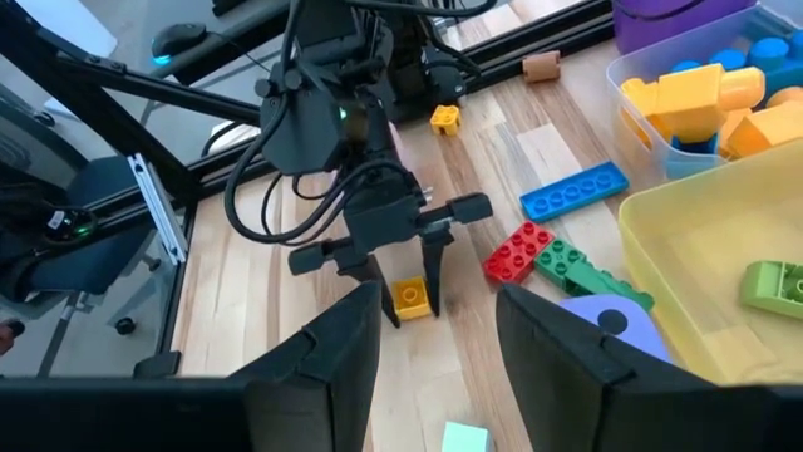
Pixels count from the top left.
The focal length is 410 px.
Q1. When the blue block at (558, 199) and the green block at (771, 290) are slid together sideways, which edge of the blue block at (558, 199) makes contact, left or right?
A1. right

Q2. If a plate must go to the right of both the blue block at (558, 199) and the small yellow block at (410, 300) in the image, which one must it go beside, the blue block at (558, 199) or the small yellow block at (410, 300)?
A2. the blue block

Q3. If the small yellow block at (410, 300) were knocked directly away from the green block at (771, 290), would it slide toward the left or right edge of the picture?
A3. left

